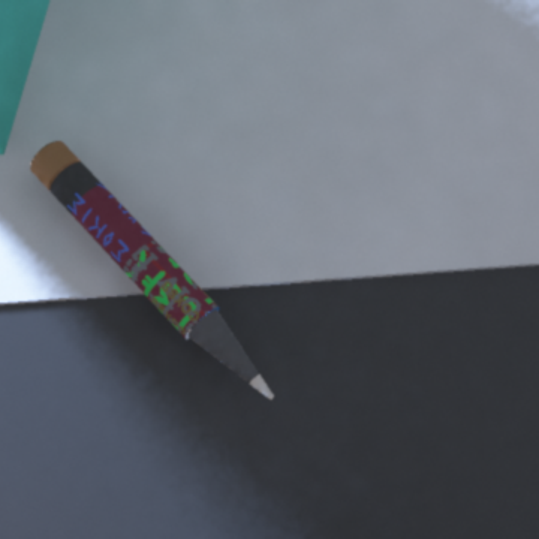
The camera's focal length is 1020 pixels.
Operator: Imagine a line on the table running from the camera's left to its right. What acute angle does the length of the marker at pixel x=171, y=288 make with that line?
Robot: 47°.
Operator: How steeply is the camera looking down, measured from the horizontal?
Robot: 70°.
